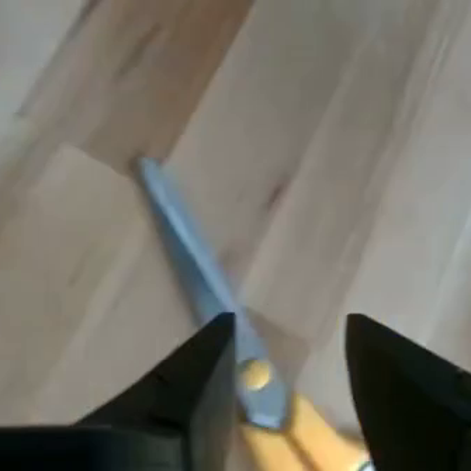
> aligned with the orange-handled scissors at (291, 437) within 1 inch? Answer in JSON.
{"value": false}
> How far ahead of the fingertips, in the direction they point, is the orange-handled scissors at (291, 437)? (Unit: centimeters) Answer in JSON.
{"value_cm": 3.6}
